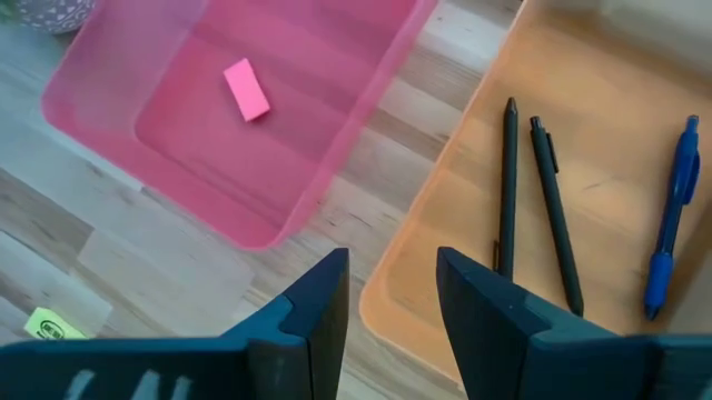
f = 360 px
The horizontal direction the blue pen at pixel <685, 166> must move in the image to reach the pink eraser at pixel <248, 93> is left.
Of the orange bin at pixel <614, 96> and the yellow-green eraser at pixel <46, 326>, the object located farther from the end-effector's fingertips is the yellow-green eraser.
the way the pink bin at pixel <139, 99> has to move sideways to be horizontally centred in the shot: right.
